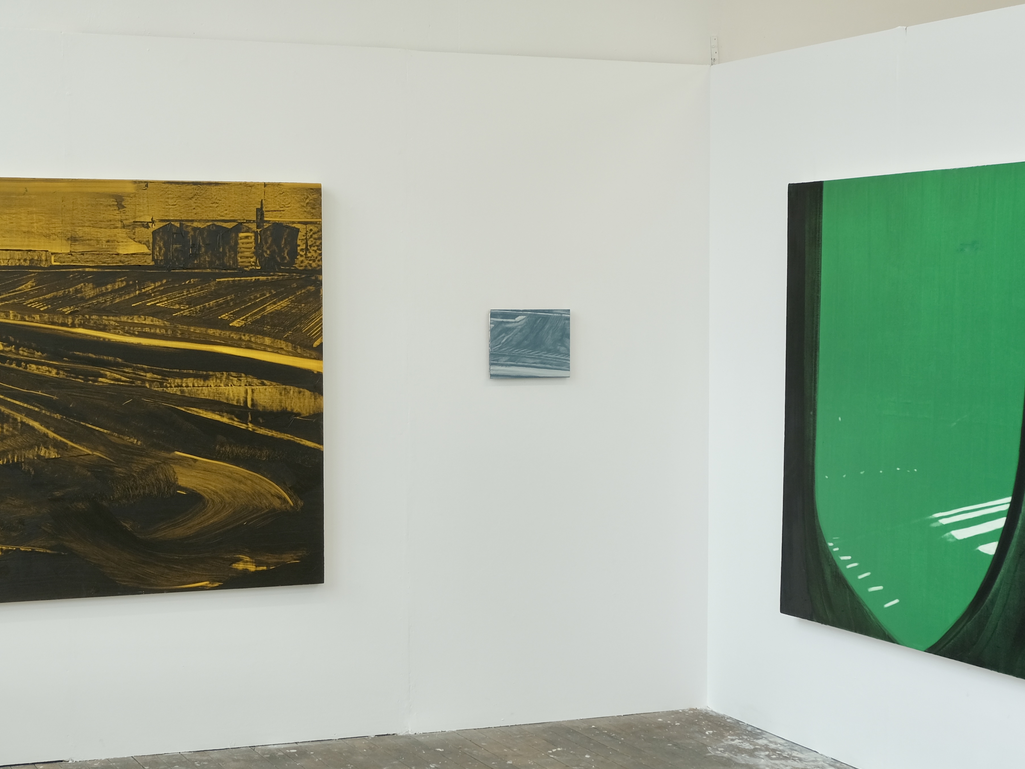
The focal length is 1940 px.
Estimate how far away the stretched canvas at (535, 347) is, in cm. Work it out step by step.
Opposite edges: (489, 343), (570, 343)
Actual span ≈ 29.6 cm
Span in pixels = 570 - 489 = 81 px
Depth = focal length * actual span / span in pixels = 1940 * 29.6 / 81 = 708.9 cm
